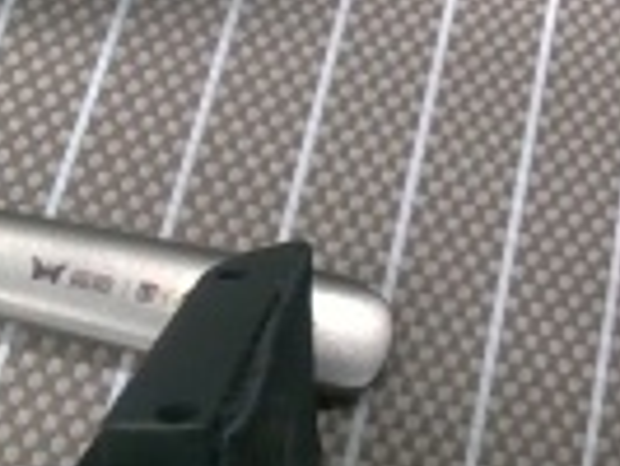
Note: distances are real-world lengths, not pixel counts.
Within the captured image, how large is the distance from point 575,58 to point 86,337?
67mm

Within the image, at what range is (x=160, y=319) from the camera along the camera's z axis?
0.107 metres

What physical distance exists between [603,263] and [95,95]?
0.063m

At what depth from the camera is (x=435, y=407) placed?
0.111 m

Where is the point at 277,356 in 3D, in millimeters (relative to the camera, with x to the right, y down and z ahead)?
(-2, 9, 79)

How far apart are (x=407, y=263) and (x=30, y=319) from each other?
41 millimetres

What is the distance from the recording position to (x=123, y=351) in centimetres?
11.3

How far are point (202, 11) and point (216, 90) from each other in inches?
0.43

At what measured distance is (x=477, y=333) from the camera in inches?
4.48

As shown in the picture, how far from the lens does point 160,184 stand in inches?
4.71

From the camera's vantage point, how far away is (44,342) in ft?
0.371

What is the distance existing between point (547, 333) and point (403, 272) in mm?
18

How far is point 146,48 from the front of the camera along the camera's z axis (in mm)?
125

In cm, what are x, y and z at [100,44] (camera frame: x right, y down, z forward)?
(-2.4, -2.2, 12.5)

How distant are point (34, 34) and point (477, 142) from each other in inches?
2.12

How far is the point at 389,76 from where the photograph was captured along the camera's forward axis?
12.4 cm

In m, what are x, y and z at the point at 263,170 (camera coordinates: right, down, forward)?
(-0.005, -0.007, 0.120)

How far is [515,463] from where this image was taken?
4.29 inches
